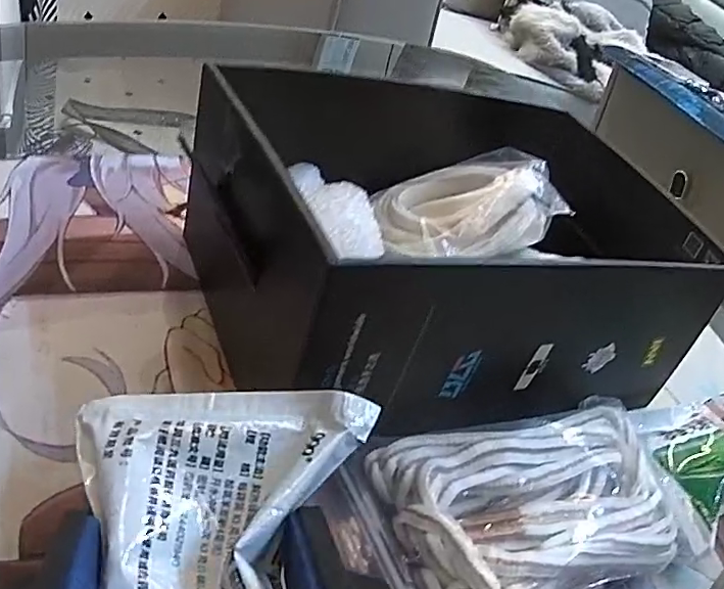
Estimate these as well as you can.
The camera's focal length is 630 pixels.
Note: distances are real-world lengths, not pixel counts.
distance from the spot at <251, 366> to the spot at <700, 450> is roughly 18 cm
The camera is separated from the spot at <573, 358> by 19 cm.
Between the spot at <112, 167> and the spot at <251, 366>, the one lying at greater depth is the spot at <112, 167>.
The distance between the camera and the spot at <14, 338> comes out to 18 cm.
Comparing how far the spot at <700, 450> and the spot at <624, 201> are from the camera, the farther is the spot at <624, 201>.
